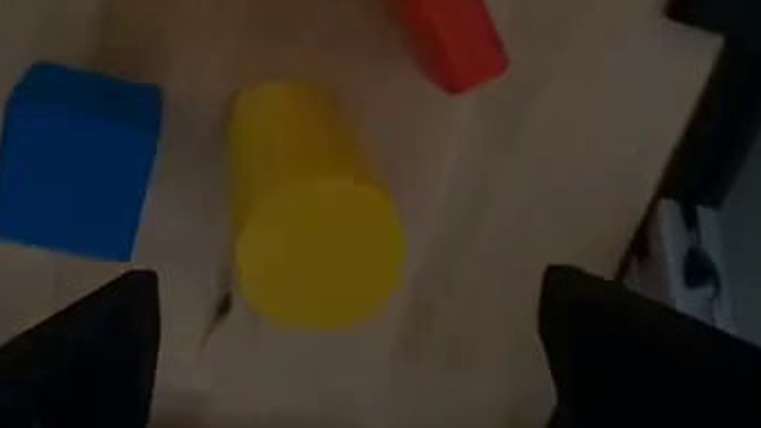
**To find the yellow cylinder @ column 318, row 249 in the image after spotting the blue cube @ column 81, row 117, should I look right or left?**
Right

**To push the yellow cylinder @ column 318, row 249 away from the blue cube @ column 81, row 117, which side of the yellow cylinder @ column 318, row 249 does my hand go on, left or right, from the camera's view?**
Left

